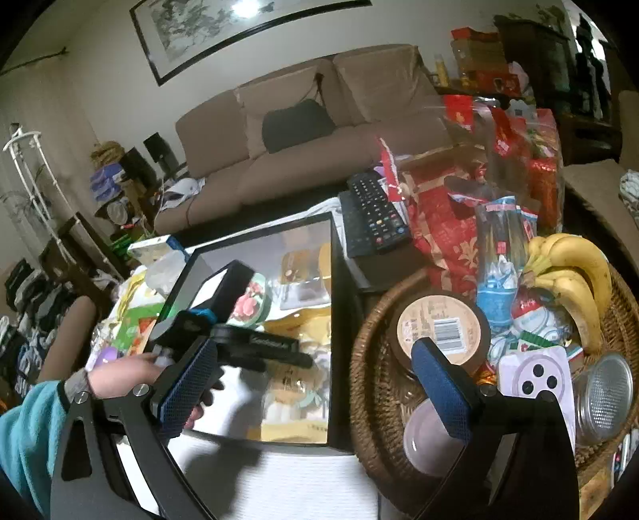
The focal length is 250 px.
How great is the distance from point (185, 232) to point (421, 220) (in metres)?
1.268

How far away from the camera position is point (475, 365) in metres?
0.159

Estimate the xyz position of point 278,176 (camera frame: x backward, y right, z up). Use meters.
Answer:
(-1.046, -0.158, 0.400)

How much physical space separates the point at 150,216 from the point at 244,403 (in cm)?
139.1

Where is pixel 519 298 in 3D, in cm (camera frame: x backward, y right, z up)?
(-20.4, 23.3, -3.7)

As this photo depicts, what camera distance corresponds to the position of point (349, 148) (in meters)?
1.001

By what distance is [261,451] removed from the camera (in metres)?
0.252

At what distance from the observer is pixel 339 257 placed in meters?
0.330

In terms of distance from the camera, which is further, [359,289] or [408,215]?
[359,289]

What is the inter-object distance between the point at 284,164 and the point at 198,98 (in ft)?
3.457

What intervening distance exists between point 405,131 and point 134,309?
51.30 inches

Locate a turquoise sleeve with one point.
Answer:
[28,424]

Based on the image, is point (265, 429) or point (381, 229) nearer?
point (265, 429)

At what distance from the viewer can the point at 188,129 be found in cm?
140.7

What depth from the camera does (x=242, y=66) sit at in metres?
1.221

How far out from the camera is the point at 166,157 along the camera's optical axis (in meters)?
1.596

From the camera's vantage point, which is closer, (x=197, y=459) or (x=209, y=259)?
(x=197, y=459)

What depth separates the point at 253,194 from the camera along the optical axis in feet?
3.544
